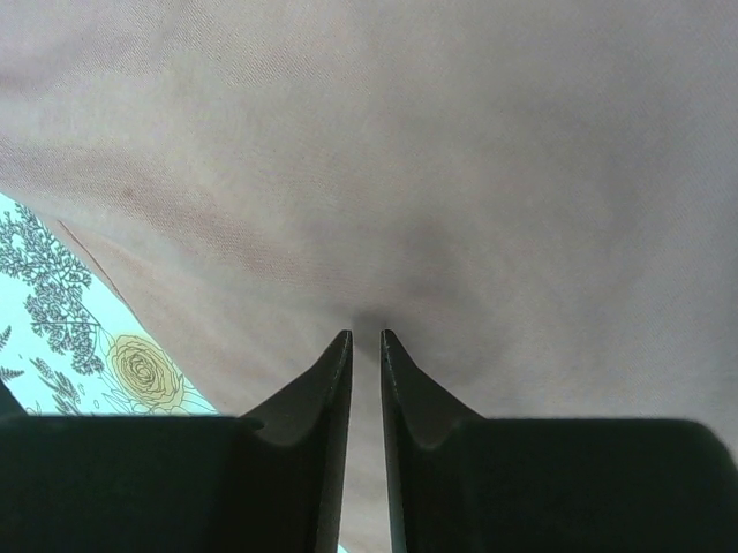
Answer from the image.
The point at (358, 256) or the point at (67, 264): which one is farther away from the camera? Return JSON.
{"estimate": "point at (67, 264)"}
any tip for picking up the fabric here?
Pinch a fold or edge gently
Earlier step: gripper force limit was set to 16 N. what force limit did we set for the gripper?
The gripper force limit was set to 16 N.
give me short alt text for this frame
Gripper above beige-pink fabric
Distance from camera: which is greater, the point at (439, 229) or the point at (422, 403)? Return JSON.
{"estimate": "point at (439, 229)"}
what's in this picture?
A plain, slightly wrinkled piece of fabric fills most of the view, with a pale floral-patterned surface at the lower left and two dark gripper fingers at the bottom.
Check: the pink cloth seen at (461, 173) nearer than 0.3 meters to camera? Return JSON.
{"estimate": true}
Now determine: the point at (39, 197) or the point at (556, 340), which is farther from the camera? Return JSON.
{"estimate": "point at (39, 197)"}
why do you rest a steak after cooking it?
Resting lets the juices settle back into the meat so fewer run out when it's cut.
